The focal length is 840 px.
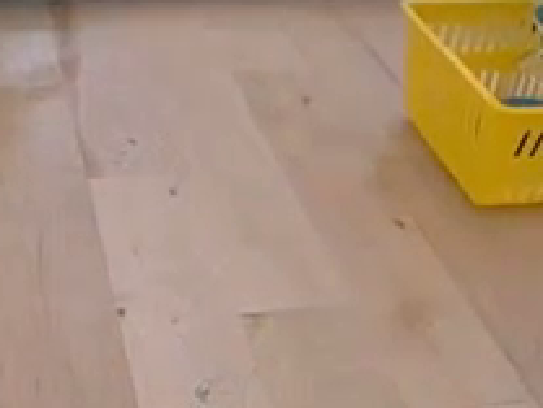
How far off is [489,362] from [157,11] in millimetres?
324

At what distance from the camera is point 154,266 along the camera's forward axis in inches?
13.51

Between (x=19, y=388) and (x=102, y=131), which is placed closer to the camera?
(x=19, y=388)

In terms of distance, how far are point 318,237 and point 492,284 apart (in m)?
0.07

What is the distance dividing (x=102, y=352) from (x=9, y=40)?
262mm

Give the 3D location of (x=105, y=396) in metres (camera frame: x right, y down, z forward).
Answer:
(-0.057, 0.066, 0.282)

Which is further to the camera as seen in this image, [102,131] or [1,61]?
[1,61]

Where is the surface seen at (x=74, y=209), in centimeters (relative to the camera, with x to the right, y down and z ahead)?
(-8.8, 0.2, 36.7)

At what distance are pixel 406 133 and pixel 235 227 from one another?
12.7 cm

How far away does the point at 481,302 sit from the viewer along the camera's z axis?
35.5cm

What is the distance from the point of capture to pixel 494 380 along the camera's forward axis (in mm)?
319

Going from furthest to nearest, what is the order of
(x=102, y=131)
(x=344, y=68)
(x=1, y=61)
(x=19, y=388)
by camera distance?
(x=344, y=68)
(x=1, y=61)
(x=102, y=131)
(x=19, y=388)

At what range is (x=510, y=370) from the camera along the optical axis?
1.065 ft

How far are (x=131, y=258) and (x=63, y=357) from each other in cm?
6.3

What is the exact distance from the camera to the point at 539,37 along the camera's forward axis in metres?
0.45

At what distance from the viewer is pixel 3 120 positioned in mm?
420

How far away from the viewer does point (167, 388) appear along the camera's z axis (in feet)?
0.95

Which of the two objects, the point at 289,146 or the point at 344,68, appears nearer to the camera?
the point at 289,146

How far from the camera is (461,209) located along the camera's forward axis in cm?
40.7

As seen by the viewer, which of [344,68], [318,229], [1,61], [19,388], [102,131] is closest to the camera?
[19,388]

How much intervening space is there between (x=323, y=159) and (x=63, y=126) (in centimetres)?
13.0

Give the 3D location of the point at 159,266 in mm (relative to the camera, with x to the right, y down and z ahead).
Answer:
(-46, 26, 344)

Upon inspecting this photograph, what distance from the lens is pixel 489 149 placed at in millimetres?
389
